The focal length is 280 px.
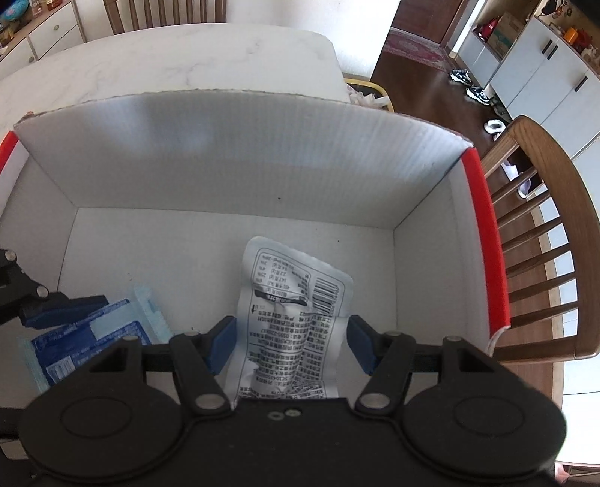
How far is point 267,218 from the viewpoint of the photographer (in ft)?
0.67

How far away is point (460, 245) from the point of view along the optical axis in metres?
0.12

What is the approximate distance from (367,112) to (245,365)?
13.1 centimetres

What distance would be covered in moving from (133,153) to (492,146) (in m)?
0.60

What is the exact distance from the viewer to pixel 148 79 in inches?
10.02

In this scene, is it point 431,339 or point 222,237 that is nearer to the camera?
point 431,339

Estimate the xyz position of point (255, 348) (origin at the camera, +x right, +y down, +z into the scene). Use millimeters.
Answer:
(-18, 44, 126)

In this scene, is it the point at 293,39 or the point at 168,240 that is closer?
the point at 168,240

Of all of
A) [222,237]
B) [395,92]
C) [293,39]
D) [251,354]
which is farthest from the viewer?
[395,92]

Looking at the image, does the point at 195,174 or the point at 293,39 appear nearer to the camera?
the point at 195,174

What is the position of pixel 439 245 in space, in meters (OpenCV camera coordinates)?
(0.082, -0.006, 0.144)

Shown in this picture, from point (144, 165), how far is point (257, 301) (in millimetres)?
108

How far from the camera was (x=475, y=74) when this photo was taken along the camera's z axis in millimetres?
1632

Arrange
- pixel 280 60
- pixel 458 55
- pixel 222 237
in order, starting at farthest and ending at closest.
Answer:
pixel 458 55 → pixel 280 60 → pixel 222 237

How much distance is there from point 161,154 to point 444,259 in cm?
16.9

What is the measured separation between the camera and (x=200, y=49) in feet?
0.93

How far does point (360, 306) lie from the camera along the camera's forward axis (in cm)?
19.0

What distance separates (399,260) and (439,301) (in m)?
0.06

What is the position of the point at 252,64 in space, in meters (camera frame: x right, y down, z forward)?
(-0.050, -0.231, 0.276)

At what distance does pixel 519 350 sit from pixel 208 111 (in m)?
0.59

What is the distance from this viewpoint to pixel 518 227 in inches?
45.93

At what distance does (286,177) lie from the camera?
6.30 inches

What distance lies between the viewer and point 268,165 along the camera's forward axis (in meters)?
0.15
